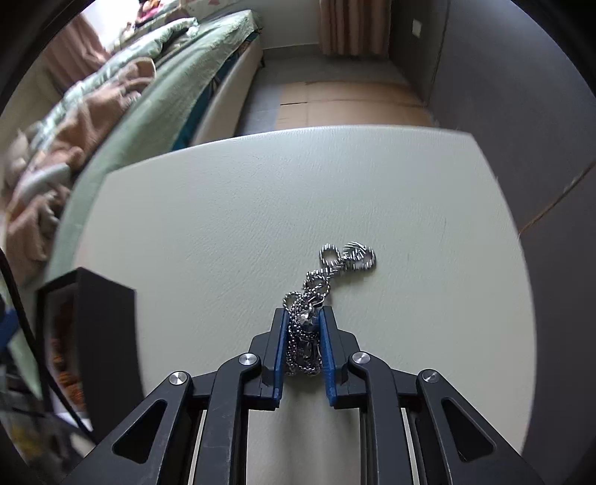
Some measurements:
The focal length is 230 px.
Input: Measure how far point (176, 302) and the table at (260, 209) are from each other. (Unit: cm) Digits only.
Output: 9.0
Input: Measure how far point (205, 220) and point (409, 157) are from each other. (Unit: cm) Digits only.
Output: 16.9
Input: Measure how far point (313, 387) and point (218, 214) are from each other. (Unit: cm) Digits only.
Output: 13.4
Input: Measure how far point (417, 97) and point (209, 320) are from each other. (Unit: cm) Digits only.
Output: 126.5
